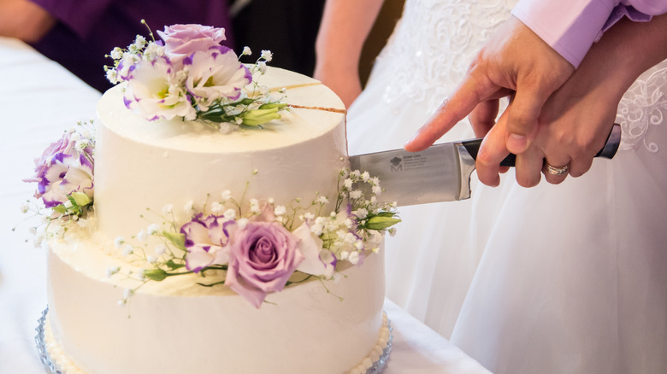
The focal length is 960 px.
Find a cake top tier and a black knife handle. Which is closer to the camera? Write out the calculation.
Cake top tier: pixel (210, 139), depth ≈ 68.0 cm
Black knife handle: pixel (512, 157), depth ≈ 79.2 cm
Compare the depths: 68.0 < 79.2
Closer: cake top tier
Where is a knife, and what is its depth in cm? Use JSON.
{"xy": [437, 170], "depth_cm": 78.4}
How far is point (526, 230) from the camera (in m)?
0.928
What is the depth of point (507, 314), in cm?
93.3
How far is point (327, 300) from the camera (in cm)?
70.1
